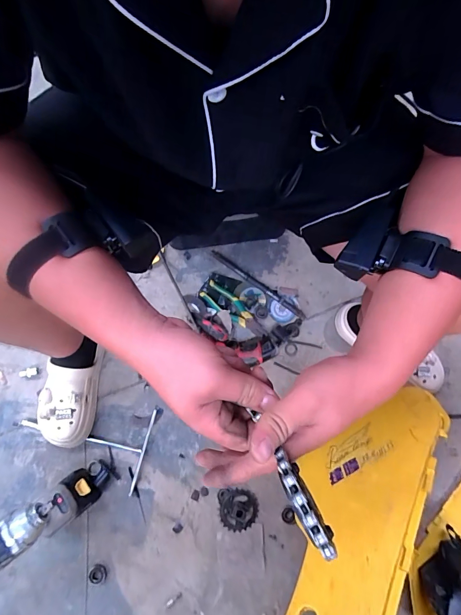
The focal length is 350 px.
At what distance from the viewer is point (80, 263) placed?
11.10 inches

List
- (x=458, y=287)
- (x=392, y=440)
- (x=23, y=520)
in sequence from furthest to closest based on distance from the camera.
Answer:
1. (x=392, y=440)
2. (x=23, y=520)
3. (x=458, y=287)

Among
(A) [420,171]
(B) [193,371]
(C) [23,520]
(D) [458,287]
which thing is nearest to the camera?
(B) [193,371]

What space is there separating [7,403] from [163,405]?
1.265ft

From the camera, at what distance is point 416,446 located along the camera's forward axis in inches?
23.02

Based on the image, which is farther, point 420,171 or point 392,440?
point 392,440

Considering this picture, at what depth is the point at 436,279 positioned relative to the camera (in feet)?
0.953

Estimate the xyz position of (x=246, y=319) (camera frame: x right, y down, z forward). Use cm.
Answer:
(4.1, 3.0, 87.8)

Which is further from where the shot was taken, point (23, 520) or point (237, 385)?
point (23, 520)

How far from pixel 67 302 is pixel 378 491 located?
1.842ft

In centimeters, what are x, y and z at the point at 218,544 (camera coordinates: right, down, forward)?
(-2.6, 52.3, 76.9)

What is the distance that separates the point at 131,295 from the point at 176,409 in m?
0.101

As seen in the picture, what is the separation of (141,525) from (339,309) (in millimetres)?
690

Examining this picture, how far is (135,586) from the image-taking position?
744 mm

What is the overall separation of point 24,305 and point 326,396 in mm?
348

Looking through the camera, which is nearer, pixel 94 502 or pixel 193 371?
pixel 193 371

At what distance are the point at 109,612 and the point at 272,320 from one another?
28.59 inches

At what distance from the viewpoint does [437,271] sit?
0.291 m

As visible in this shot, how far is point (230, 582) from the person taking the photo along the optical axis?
2.472 ft

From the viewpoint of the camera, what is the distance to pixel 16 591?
0.745m

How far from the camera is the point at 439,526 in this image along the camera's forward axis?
777 mm

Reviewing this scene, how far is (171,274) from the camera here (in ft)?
3.005

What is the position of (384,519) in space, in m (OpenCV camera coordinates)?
(0.234, 0.323, 0.530)
